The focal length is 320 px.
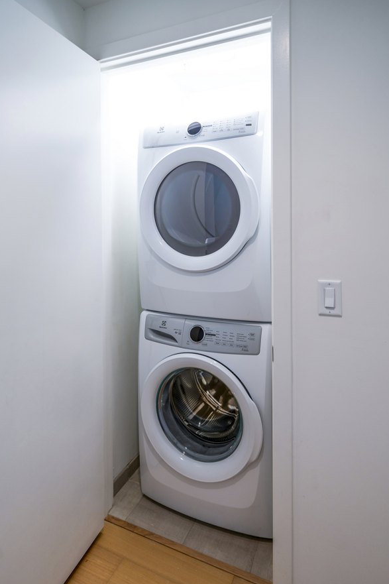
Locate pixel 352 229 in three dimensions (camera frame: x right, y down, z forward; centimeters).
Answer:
(50, -20, 101)

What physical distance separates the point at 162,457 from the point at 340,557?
76cm

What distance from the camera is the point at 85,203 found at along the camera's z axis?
123 centimetres

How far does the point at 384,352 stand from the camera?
0.99 metres

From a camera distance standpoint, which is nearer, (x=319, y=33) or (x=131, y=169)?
(x=319, y=33)

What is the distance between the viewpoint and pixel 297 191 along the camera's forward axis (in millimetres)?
1063

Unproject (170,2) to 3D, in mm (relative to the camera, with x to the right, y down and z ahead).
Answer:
(-90, -1097, 1203)

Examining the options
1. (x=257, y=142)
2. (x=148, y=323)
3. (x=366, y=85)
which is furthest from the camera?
(x=148, y=323)

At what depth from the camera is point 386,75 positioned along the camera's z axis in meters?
0.95

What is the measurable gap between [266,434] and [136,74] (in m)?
1.71

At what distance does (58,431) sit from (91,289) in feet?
1.77

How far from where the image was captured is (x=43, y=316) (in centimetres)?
105

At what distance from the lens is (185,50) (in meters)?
1.22

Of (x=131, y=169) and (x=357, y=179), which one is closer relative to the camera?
(x=357, y=179)

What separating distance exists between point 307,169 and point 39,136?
87 centimetres

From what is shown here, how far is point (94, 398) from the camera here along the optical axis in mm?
1333

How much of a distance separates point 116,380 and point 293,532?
1.02 m

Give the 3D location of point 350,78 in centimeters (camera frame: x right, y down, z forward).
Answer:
(48, -66, 99)

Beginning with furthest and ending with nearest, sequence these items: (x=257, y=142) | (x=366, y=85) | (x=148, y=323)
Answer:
(x=148, y=323) > (x=257, y=142) > (x=366, y=85)

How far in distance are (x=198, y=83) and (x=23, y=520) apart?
208cm

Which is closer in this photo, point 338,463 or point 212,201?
point 338,463

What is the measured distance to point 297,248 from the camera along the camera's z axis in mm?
1075

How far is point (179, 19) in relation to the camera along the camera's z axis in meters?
1.19
